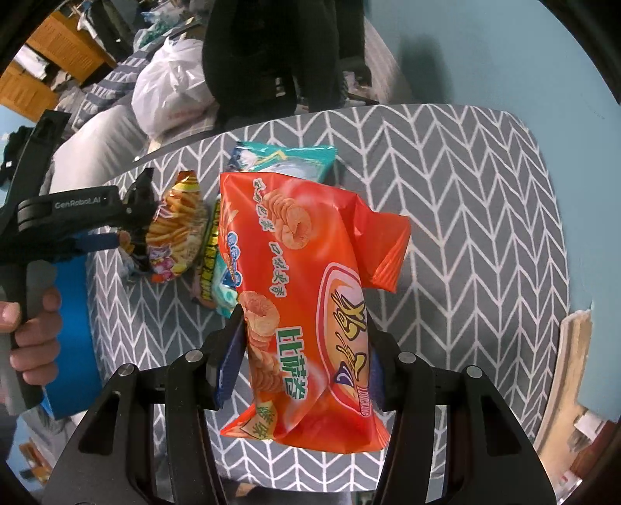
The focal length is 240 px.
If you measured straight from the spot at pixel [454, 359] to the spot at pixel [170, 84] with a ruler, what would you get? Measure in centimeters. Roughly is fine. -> 68
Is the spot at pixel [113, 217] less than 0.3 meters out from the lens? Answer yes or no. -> Yes
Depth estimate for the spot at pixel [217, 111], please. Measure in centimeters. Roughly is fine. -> 49
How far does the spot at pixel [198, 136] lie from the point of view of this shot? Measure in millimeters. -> 341
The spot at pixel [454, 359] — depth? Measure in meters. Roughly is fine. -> 0.16
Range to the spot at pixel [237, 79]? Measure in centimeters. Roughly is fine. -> 28
